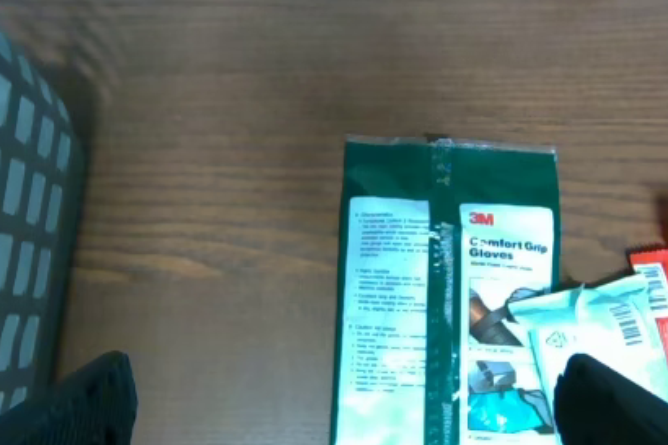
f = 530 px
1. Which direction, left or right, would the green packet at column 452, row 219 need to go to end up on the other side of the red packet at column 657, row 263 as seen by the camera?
Right.
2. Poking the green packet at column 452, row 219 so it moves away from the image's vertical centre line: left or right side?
Left.
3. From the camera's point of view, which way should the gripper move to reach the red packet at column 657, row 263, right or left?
Right.
